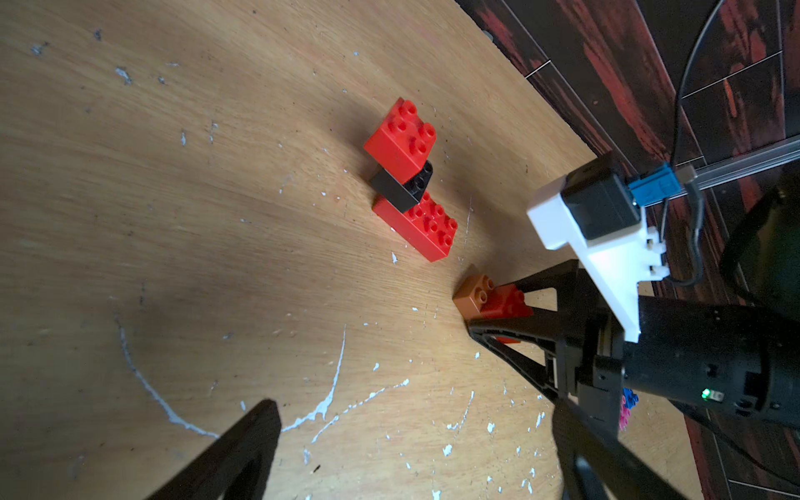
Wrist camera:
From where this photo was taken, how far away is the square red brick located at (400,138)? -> Measured from the camera, the square red brick located at (400,138) is 15.7 cm away.
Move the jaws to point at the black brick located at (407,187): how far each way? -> Lining the jaws up with the black brick located at (407,187) requires a translation of 0.1 cm left and 4.2 cm up.
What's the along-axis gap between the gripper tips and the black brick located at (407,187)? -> Along the gripper's pointing direction, the black brick located at (407,187) lies ahead of the fingertips by 11.7 cm.
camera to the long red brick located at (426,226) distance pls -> Looking through the camera, the long red brick located at (426,226) is about 20.6 cm away.
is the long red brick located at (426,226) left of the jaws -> no
